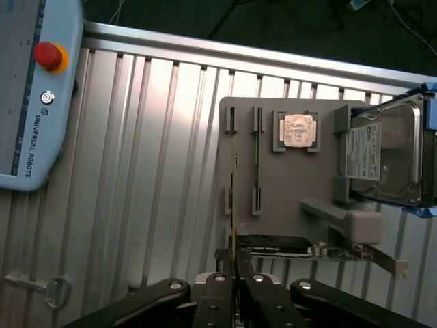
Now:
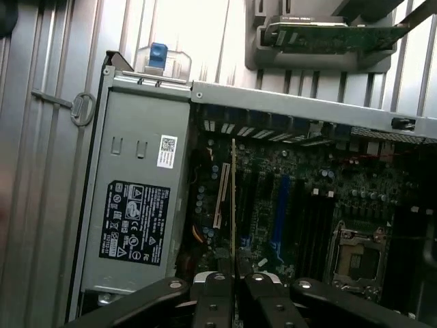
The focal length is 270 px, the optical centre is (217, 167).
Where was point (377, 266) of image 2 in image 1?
out of view
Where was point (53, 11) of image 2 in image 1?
[27, 197]
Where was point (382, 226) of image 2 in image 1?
out of view
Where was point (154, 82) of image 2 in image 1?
out of view
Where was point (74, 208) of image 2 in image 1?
out of view
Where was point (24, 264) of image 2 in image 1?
out of view
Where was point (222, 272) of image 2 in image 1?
on the gripper
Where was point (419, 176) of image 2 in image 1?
out of view
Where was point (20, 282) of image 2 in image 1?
out of view
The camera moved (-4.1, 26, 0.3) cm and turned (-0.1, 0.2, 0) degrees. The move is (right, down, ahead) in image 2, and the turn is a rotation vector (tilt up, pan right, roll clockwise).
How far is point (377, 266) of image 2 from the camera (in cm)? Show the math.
In image 1: out of view, so can't triangulate
Depth ≈ 36.7 cm
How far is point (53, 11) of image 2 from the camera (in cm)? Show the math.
In image 1: (27, 197)
Lens distortion: small
Without the rotation = (27, 197) rotated by (0.1, -0.2, 0) degrees = (26, 197)
Disparity in y = 197 - 11 = 186 px
Pixels from centre = 197 - 167 = 30 px
Depth = (focal length * move down - pixels from centre * move ahead) / disparity = (270 * 26 - 30 * 0.3) / 186 = (7020 - 9) / 186 = 7011 / 186 = 37.7 cm
